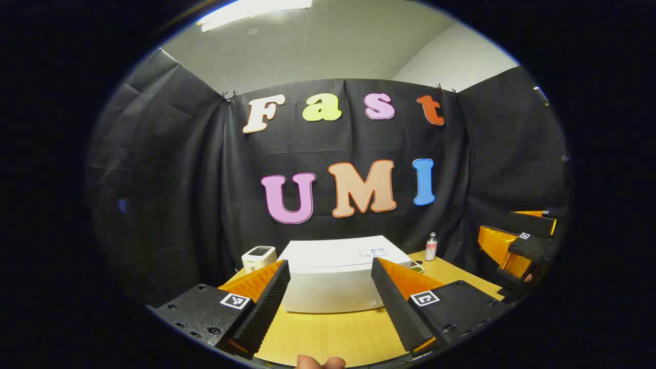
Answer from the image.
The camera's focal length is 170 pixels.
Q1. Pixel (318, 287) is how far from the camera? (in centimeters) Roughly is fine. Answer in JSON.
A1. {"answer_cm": 38}

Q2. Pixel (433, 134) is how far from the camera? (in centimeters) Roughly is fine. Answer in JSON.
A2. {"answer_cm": 85}

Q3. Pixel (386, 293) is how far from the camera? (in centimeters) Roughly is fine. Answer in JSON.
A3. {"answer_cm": 9}

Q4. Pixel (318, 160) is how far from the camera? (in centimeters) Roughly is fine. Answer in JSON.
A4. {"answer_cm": 86}

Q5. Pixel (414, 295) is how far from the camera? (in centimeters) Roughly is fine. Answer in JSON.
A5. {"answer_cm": 7}

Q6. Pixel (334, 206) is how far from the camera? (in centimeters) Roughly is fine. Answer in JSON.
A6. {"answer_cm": 84}

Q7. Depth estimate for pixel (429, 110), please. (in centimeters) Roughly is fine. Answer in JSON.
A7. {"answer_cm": 85}

